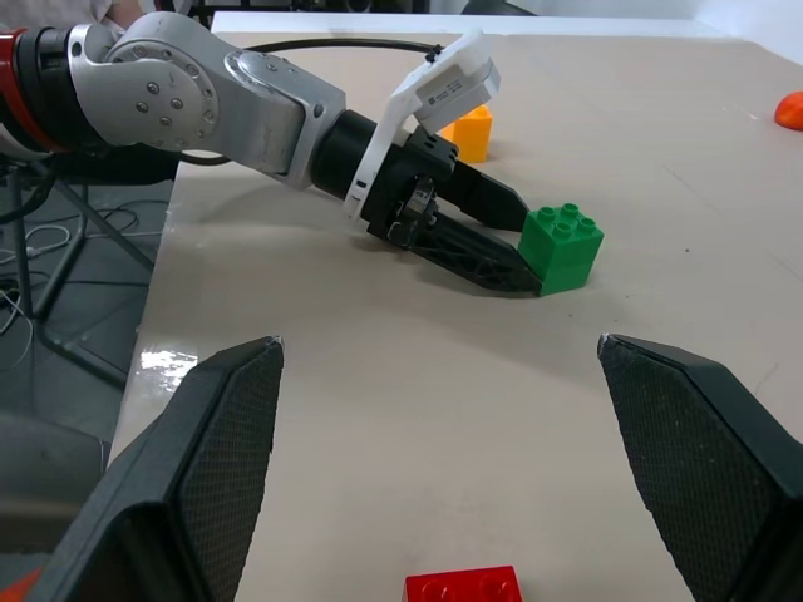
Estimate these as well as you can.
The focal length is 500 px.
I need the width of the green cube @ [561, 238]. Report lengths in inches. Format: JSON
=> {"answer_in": 1.6}
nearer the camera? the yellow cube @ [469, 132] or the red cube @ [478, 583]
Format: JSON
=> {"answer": "red cube"}
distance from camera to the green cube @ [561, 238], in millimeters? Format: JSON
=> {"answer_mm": 253}
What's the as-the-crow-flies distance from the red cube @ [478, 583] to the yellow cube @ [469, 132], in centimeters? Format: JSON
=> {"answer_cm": 30.4}
